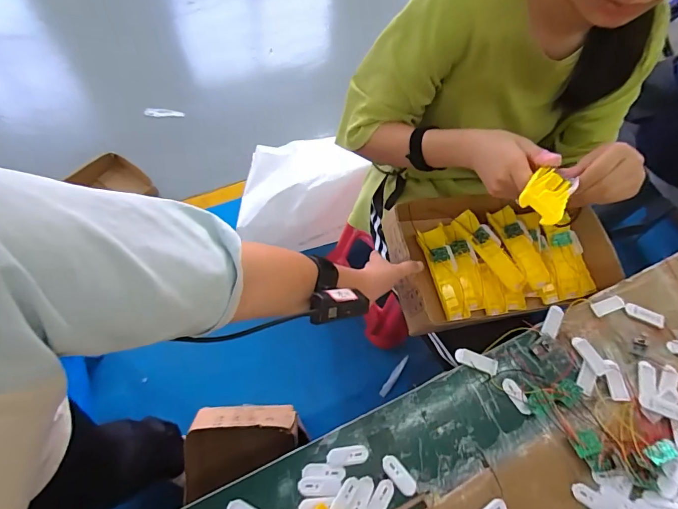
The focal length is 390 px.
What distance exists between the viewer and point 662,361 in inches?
21.92

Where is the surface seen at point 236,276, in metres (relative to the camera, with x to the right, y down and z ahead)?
(-0.089, 0.019, 0.344)

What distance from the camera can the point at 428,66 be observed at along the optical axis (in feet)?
1.862

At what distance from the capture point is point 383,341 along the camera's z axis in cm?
125.3

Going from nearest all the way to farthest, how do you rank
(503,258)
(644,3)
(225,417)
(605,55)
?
(644,3)
(605,55)
(503,258)
(225,417)

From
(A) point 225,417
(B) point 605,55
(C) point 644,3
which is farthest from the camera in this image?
(A) point 225,417

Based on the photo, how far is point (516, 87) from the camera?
1.928 ft

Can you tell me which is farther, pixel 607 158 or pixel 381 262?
pixel 381 262

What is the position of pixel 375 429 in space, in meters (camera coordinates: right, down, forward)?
(0.047, 0.221, 0.497)

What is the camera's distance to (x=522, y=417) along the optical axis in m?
0.515

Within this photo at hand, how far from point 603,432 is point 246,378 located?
98.6 centimetres

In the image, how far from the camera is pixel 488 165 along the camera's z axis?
1.569ft

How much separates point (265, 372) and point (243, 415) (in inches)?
18.26

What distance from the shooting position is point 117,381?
1159mm

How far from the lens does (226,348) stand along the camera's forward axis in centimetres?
126.3

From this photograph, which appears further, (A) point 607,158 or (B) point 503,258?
(B) point 503,258

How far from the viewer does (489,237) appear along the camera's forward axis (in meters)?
0.681

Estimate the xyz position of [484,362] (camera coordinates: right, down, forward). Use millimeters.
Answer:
(202, 151, 545)

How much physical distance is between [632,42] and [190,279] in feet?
2.140

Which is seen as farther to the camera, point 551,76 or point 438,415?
point 551,76

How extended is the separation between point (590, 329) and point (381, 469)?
1.223ft

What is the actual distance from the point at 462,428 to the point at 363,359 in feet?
2.533

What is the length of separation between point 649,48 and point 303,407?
1148 mm
